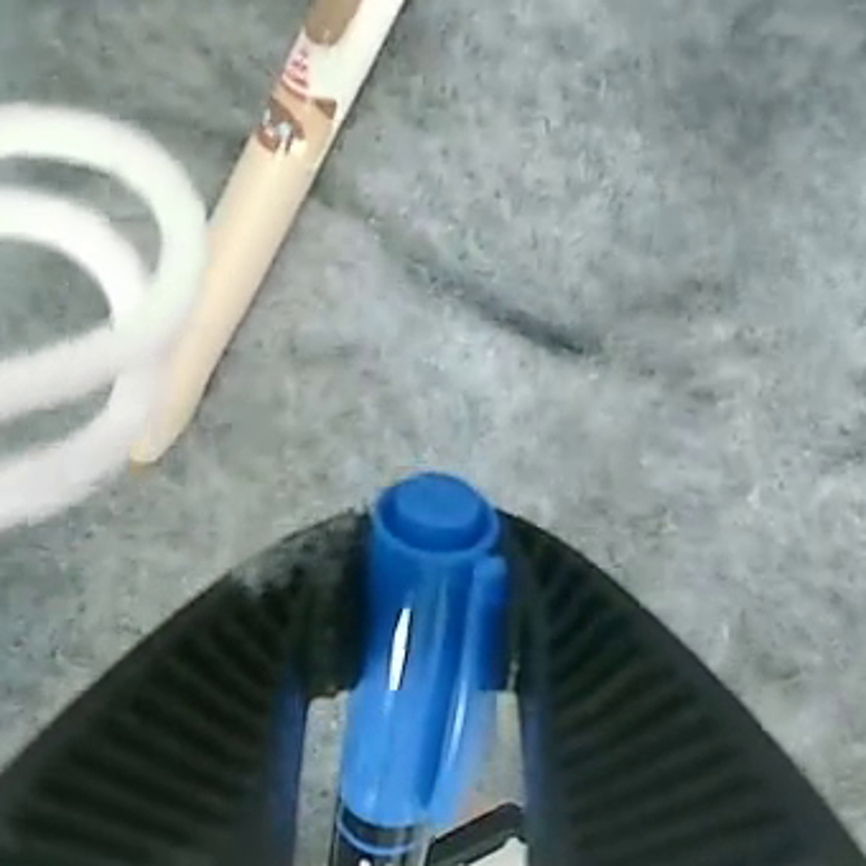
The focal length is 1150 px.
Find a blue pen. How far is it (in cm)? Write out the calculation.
Position in the image: (421, 706)
Edge pixels: (348, 720), (489, 737)
Apparent span = √((489 - 348)² + (737 - 720)²) = 142 px
True span ≈ 1.6 cm
Depth = focal length · true span / apparent span = 1150 · 1.6 / 142 = 13.0 cm
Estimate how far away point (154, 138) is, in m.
0.177
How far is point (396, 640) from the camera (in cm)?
12.1
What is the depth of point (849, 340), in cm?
19.7
